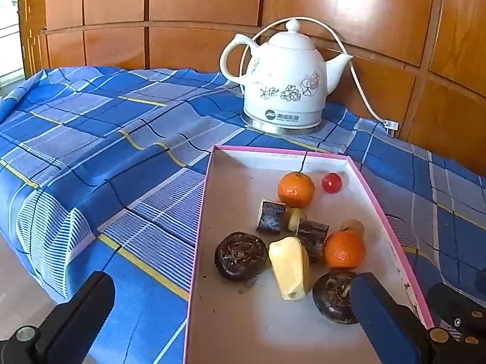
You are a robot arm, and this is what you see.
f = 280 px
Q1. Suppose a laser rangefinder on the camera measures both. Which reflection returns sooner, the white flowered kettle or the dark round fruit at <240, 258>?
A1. The dark round fruit.

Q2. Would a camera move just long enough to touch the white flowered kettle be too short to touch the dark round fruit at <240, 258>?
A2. No.

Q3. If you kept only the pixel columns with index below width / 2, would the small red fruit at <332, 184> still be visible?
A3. No.

